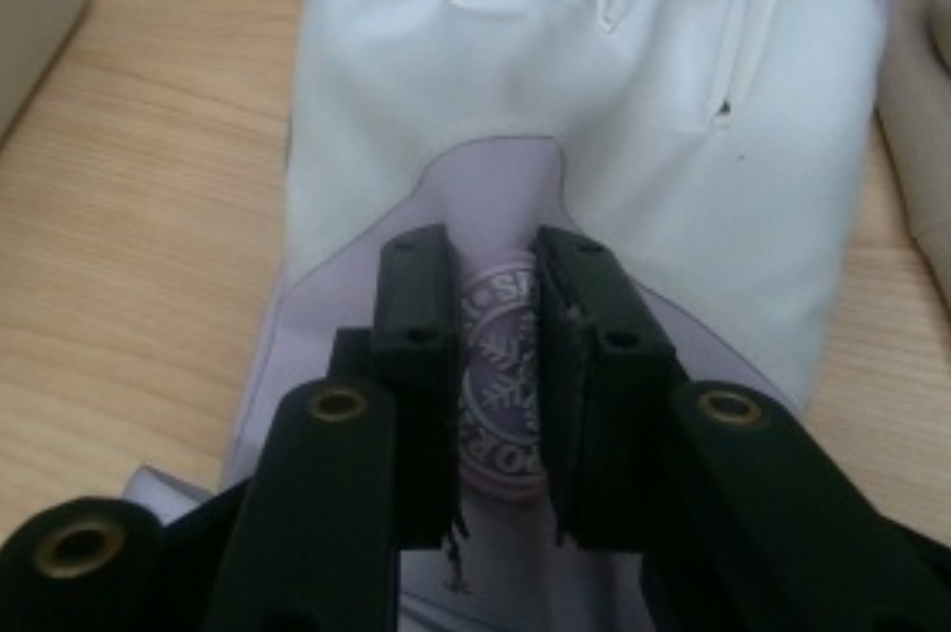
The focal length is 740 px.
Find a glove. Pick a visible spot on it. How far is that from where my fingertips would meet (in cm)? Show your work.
Where the fingertips would meet: pixel (475, 300), depth ≈ 11.2 cm
Glove: pixel (589, 49), depth ≈ 12.2 cm
Ahead = object depth − fingertip depth = 12.2 − 11.2 = 1.0 cm
Right of the fingertips ≈ 2.0 cm
Down from the fingertips ≈ -4.1 cm
Straight-line distance = √(ahead² + right² + down²) = √(1.0² + 2.0² + (-4.1)²) = 4.7 cm
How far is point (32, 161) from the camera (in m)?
0.254
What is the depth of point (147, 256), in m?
0.228
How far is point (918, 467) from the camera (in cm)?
16.5
